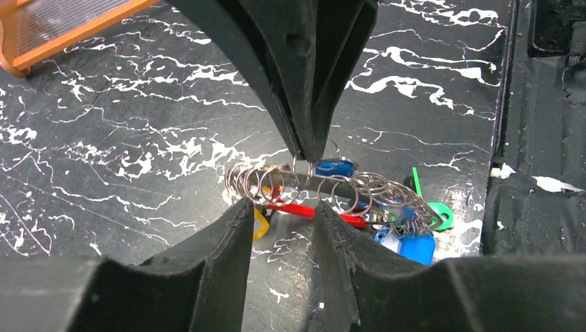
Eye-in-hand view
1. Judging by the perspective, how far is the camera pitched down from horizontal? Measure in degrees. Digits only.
62
